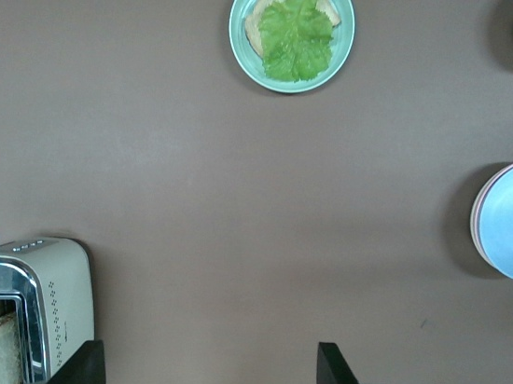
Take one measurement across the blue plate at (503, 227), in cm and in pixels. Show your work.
Physical size: about 16.4 cm
Edges: (503, 173), (503, 273)
Size in pixels = 273 - 173 = 100 px
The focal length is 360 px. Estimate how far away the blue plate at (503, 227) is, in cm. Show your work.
Distance from the camera = focal length * physical size / size in pixels = 360 * 16.4 / 100 = 59.0 cm
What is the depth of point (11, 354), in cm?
49.1
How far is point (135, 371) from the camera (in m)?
0.674
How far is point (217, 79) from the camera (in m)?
0.602
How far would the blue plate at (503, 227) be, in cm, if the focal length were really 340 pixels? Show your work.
Distance from the camera = focal length * physical size / size in pixels = 340 * 16.4 / 100 = 55.8 cm
